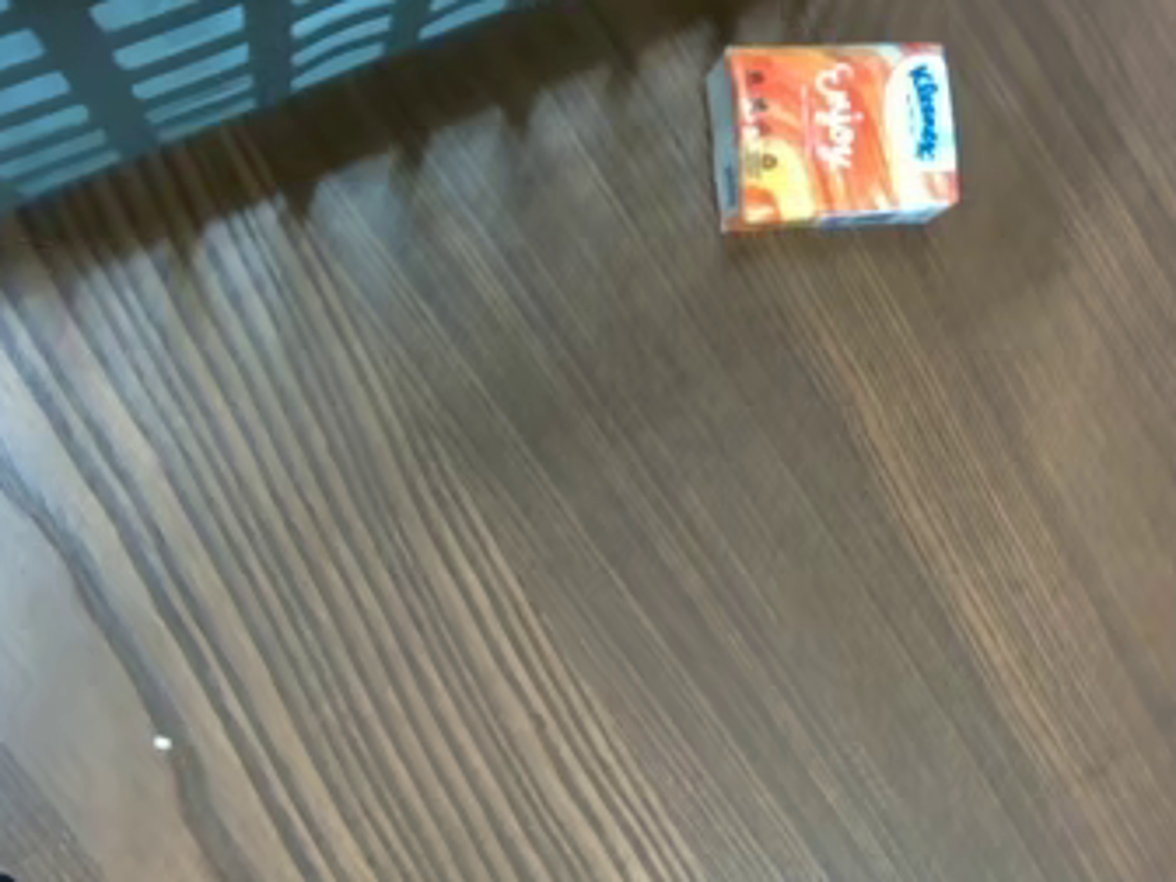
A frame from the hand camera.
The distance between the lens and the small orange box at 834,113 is 34.6 cm.
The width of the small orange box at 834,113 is 5.3 cm.
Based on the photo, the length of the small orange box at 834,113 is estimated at 7.6 cm.
